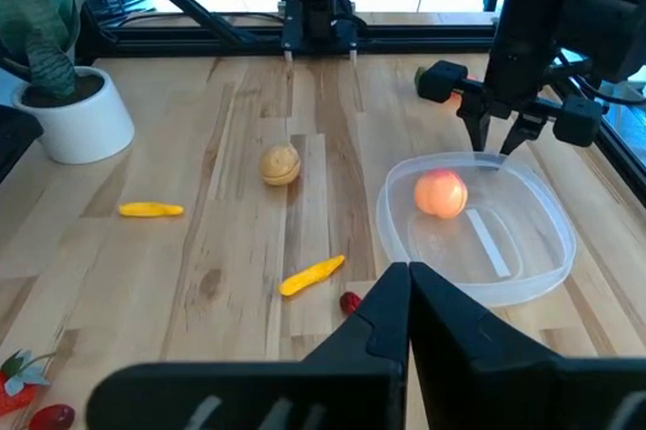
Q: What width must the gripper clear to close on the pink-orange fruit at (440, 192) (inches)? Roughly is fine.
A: 2 inches
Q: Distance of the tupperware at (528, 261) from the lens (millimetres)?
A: 390 millimetres
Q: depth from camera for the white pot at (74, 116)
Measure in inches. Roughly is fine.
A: 16 inches
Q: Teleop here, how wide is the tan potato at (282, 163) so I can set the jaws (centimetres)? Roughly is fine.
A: 4 centimetres
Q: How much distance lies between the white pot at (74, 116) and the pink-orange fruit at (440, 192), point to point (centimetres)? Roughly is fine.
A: 39 centimetres
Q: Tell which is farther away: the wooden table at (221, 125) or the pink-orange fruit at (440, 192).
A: the wooden table
